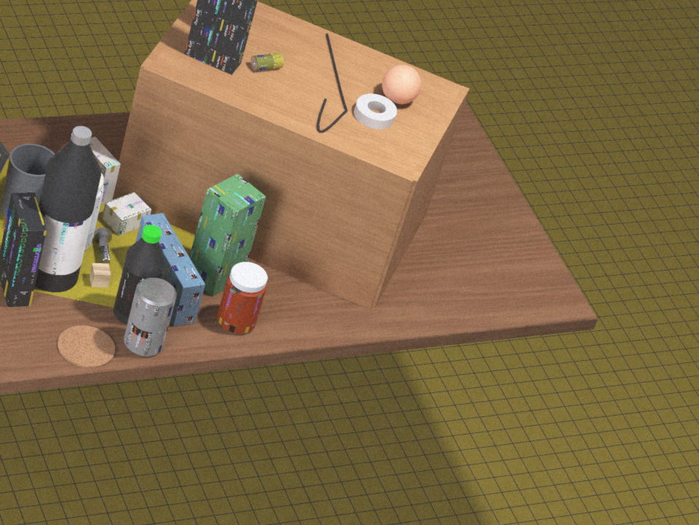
Question: For this image, determine the depth of the block at column 100, row 275. Use m. Number only.
Answer: 4.04

Question: how far apart the battery at column 266, row 61 and the bottle at column 139, row 269
Use m. Number only.
Answer: 0.44

Question: Would you say the bottle at column 139, row 269 lies more than 2 m from where the camera is? Return a boolean.
Answer: true

Question: Judging from the image, how far is point column 428, row 9 from the ball at column 401, row 84? Use m. Number only.
Answer: 2.33

Question: Which one's further back, point column 428, row 9 or the ball at column 401, row 84?
Answer: point column 428, row 9

Question: is the battery at column 266, row 61 closer than 6 m to the camera
Return a boolean.
Answer: true

Question: Estimate depth: point column 68, row 285. Use m. Number only.
Answer: 4.03

